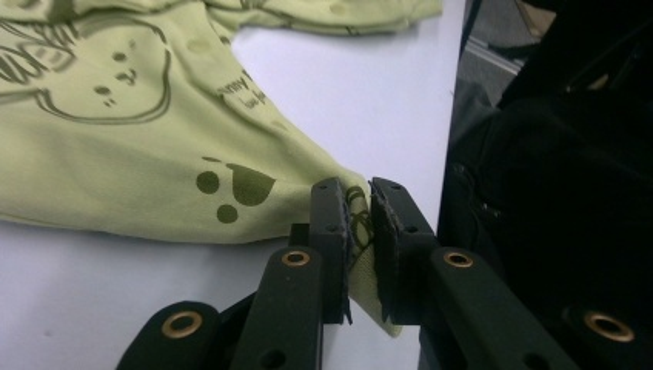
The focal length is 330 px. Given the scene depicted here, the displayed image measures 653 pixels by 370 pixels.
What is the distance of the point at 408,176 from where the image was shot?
16.6 centimetres

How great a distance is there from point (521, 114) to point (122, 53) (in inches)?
12.49

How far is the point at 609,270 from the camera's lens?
0.20m

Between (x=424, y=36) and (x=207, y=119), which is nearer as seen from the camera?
(x=207, y=119)

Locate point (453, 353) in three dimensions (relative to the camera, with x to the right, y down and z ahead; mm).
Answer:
(24, 31, 61)

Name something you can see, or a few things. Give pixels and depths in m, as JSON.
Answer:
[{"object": "romper fabric", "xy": [153, 154], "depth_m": 0.123}]

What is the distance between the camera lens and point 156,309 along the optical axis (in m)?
0.11

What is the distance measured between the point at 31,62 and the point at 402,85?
6.70 inches

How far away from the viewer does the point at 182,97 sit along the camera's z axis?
0.453 feet

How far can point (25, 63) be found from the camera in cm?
12.5

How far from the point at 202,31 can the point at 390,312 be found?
14.3 cm

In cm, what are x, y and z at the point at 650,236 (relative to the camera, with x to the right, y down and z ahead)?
(19.3, 3.1, 19.7)

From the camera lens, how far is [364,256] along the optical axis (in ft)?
0.32

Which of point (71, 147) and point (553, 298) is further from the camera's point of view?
point (553, 298)

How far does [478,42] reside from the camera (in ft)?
4.71

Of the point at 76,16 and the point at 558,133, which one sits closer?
the point at 76,16

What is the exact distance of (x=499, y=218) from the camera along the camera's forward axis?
0.877 feet

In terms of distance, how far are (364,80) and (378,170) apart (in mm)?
55
